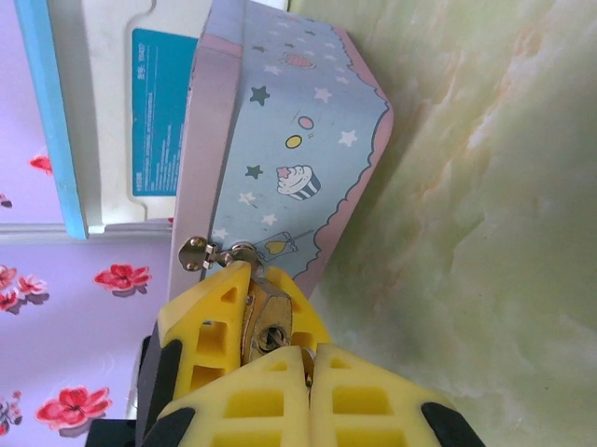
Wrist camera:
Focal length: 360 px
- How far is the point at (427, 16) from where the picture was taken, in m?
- About 0.158 m.
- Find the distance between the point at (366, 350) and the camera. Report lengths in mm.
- About 201 mm.
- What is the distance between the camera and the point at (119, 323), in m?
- About 0.783 m.
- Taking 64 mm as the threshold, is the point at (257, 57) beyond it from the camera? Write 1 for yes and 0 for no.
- 1
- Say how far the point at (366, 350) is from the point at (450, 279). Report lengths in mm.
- About 76 mm.
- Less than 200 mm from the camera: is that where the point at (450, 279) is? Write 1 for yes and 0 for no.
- 1
